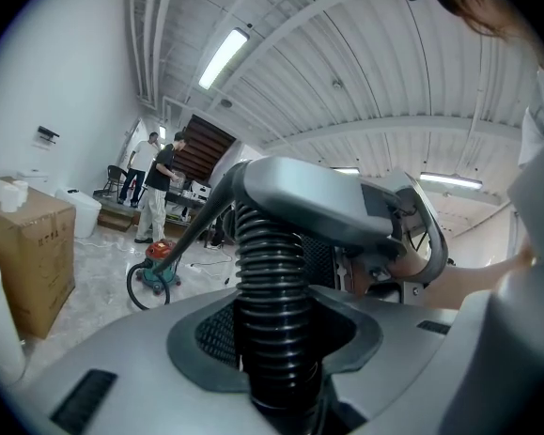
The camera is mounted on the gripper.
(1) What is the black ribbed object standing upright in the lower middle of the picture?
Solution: It looks like a flexible corrugated tube or bellows that is part of the device.
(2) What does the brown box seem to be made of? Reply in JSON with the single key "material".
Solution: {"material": "cardboard"}
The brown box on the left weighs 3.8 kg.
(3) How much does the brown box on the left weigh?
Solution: The brown box on the left weighs 3.8 kg.
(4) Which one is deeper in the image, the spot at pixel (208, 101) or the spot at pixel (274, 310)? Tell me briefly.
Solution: That's the spot at pixel (208, 101).
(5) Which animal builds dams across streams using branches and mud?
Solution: The beaver builds dams across streams using branches and mud.
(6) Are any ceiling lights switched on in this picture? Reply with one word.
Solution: Yes
